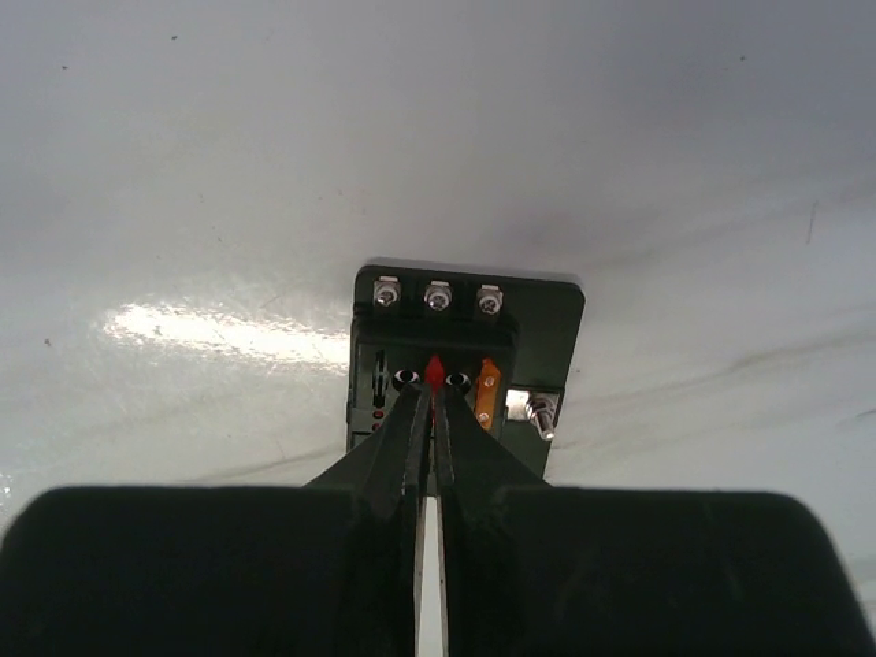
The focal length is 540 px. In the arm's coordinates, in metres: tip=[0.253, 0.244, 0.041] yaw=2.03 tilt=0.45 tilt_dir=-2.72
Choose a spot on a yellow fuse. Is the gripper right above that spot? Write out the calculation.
Yellow fuse: at (487, 382)
Spot straight below the gripper: (422, 377)
Offset right in the picture ≈ 0.020 m
Offset up in the picture ≈ -0.001 m
Picture right, in the arm's axes = (cos(yaw), sin(yaw)) = (cos(2.03), sin(2.03)) = (-0.443, 0.896)
Picture up, in the arm's axes = (-sin(yaw), cos(yaw)) = (-0.896, -0.443)
Move = offset right × picture right + offset up × picture up = 0.020 × (-0.443, 0.896) + (-0.001) × (-0.896, -0.443) = (-0.008, 0.018) m
Target = tip + move = (0.253, 0.244) + (-0.008, 0.018) = (0.245, 0.262) m
Length of the move = √((-0.008)² + 0.018²) = 0.01970 m
Lined up (within 0.02 m)? 0.01970 < 0.02, so yes
